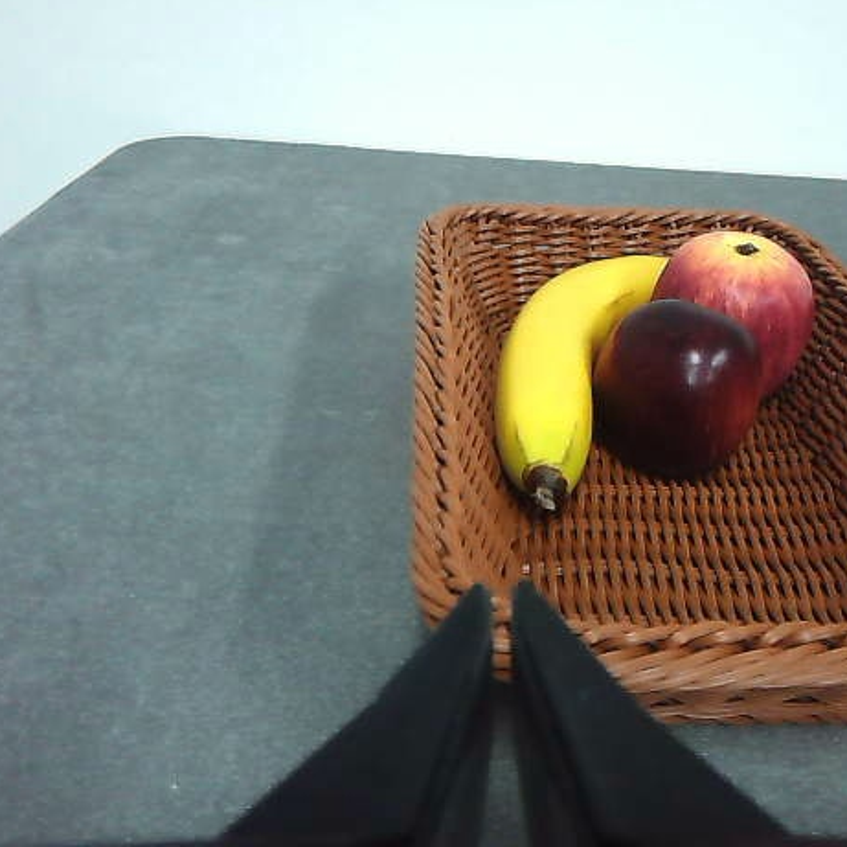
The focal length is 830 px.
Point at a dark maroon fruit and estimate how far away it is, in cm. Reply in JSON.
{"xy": [677, 384], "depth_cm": 30.1}
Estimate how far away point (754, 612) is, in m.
0.271
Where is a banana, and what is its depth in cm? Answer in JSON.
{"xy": [553, 359], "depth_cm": 31.9}
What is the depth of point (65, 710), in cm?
23.5
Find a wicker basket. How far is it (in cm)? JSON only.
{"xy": [454, 427], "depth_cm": 25.2}
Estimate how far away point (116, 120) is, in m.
0.686
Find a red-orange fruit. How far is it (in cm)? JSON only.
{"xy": [745, 291], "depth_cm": 33.7}
